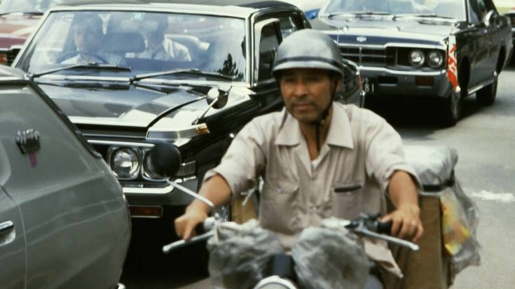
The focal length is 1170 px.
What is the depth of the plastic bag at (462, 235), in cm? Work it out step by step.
Edges: (454, 179), (461, 271)
True size ≈ 32.6 cm
Size in pixels = √((461 - 454)² + (271 - 179)²) = 92 px
Depth = focal length × true size / size in pixels = 1170 × 32.6 / 92 = 414.6 cm
